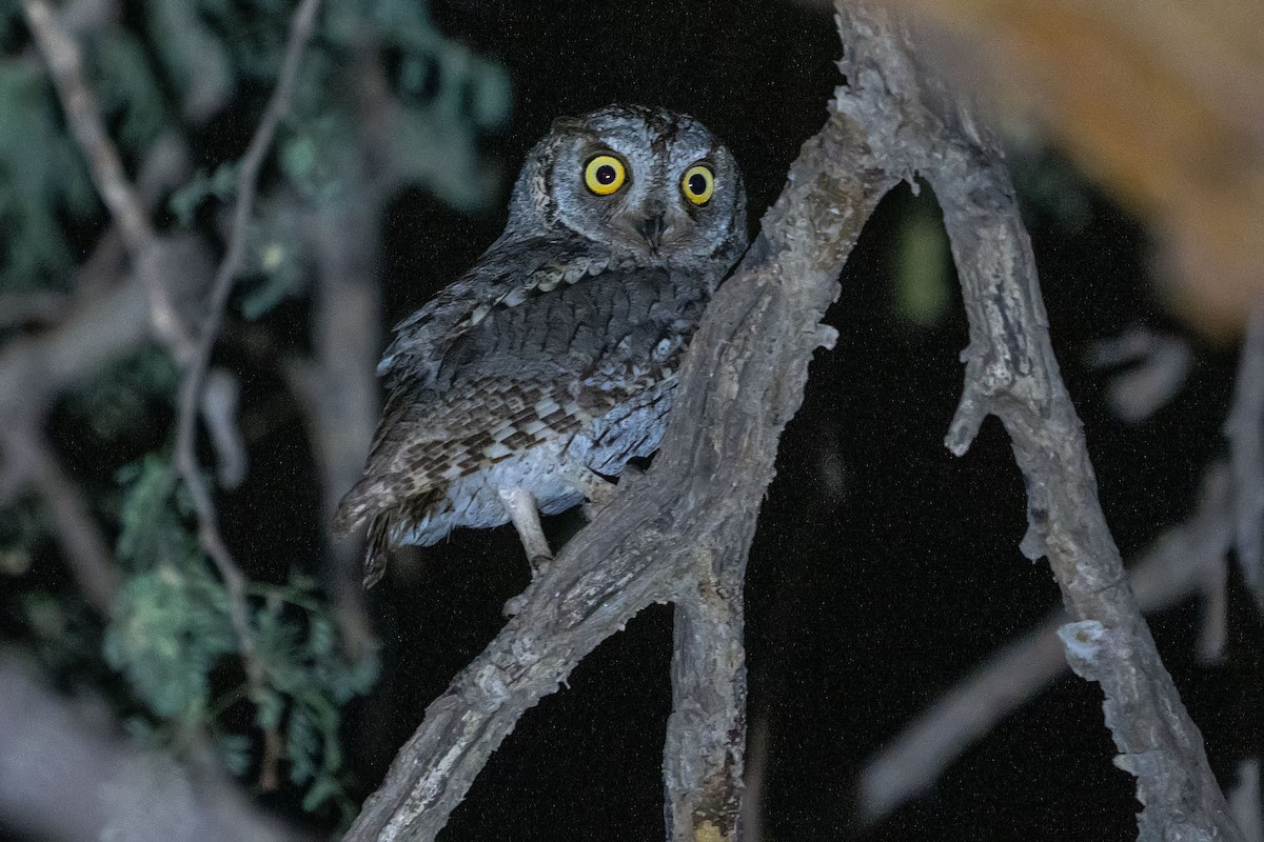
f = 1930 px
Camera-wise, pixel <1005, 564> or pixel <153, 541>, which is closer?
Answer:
Pixel <153, 541>.
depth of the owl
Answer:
Approx. 54.5 cm.
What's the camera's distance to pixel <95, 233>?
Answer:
Approx. 58.8 cm.
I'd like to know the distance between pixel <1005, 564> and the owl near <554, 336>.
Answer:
Approx. 19.0 cm.
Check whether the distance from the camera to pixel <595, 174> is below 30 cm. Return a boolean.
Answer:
False
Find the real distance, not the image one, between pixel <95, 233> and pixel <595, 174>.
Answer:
Approx. 15.3 cm.
